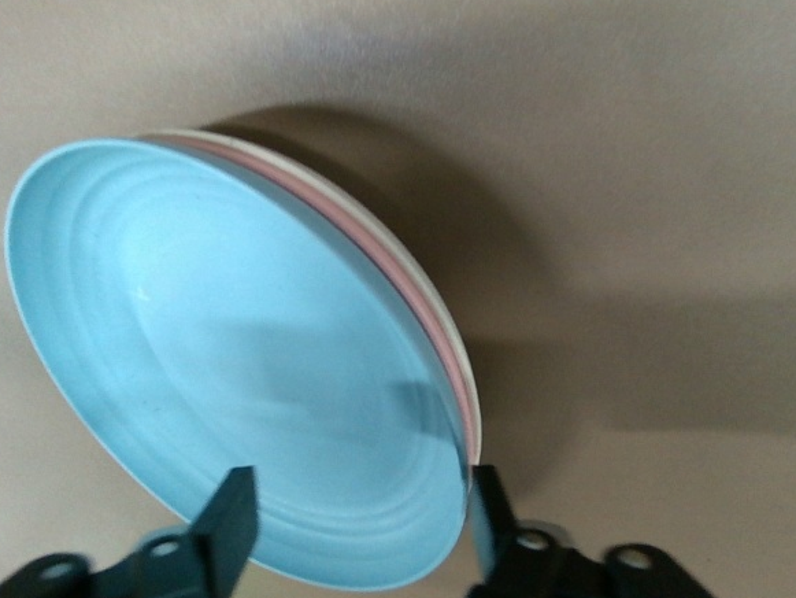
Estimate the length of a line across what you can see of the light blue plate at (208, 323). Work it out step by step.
Physical size ≈ 18.4 cm
Edges: (43, 159), (443, 559)
Size in the image = √((443 - 43)² + (559 - 159)²) = 566 px
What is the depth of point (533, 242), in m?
0.165
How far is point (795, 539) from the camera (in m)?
0.177
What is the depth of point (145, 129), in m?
0.205
